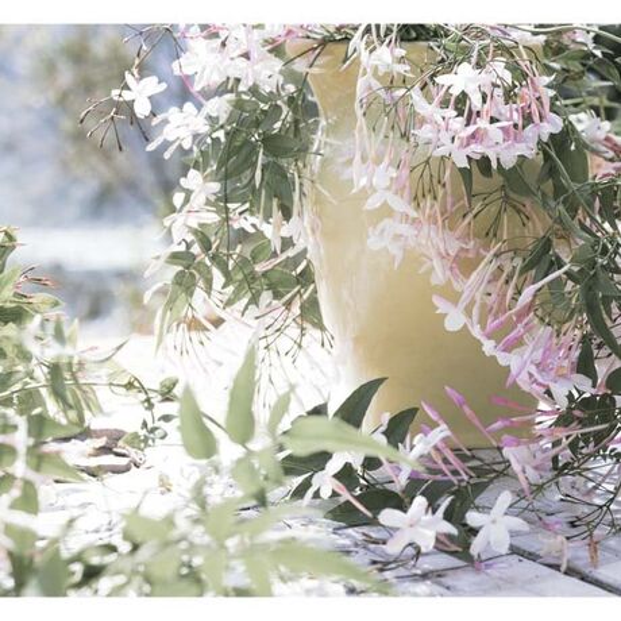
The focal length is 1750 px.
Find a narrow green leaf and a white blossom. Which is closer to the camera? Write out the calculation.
Narrow green leaf: at (336, 439), depth ~ 64.4 cm
White blossom: at (416, 525), depth ~ 84.0 cm
Depths: 64.4 < 84.0
Closer to the camera: narrow green leaf
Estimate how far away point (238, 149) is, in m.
1.096
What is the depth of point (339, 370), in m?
1.180
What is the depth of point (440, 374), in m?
1.162
